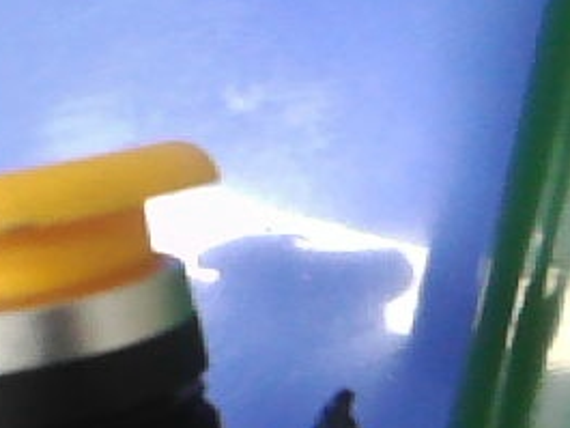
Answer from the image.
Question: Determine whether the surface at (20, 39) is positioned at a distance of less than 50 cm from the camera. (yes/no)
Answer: yes

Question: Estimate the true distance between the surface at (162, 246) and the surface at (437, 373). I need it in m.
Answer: about 0.067 m

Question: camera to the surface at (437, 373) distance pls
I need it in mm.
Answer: about 234 mm

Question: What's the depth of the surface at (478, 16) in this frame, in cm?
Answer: about 24.1 cm

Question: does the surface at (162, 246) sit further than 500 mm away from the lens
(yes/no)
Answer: no

